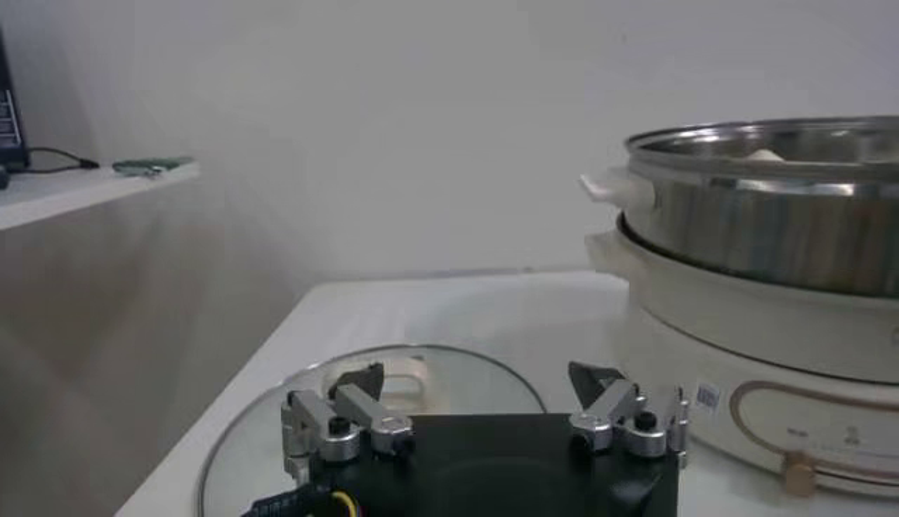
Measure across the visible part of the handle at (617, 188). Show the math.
Physical size ≈ 4.9 cm
Endpoints: (585, 188), (653, 188)
Apparent size = 653 - 585 = 68 px
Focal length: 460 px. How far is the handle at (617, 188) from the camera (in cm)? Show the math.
Distance = focal length * physical size / apparent size = 460 * 4.9 / 68 = 33.1 cm
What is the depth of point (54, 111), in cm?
68.9
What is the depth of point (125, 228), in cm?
74.5
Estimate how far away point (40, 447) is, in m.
0.91
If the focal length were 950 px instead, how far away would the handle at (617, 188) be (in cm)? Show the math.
Distance = focal length * physical size / apparent size = 950 * 4.9 / 68 = 68.5 cm
